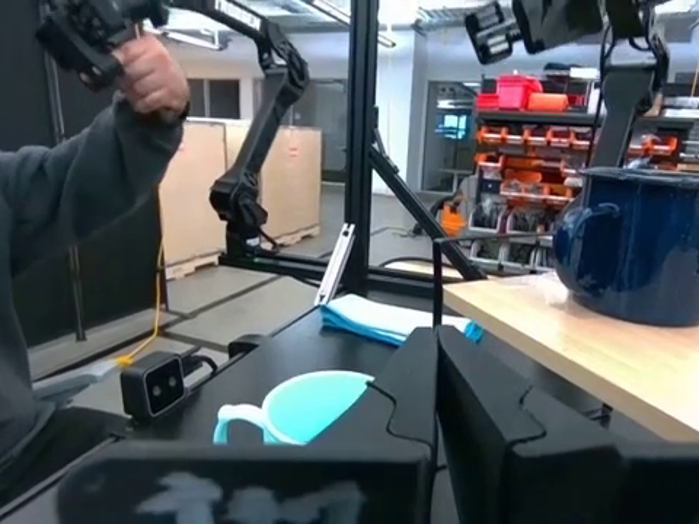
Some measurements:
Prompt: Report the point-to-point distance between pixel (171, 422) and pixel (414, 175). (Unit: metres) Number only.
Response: 4.58

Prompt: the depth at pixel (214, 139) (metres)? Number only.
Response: 3.41

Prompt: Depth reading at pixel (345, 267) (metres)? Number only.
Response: 0.77

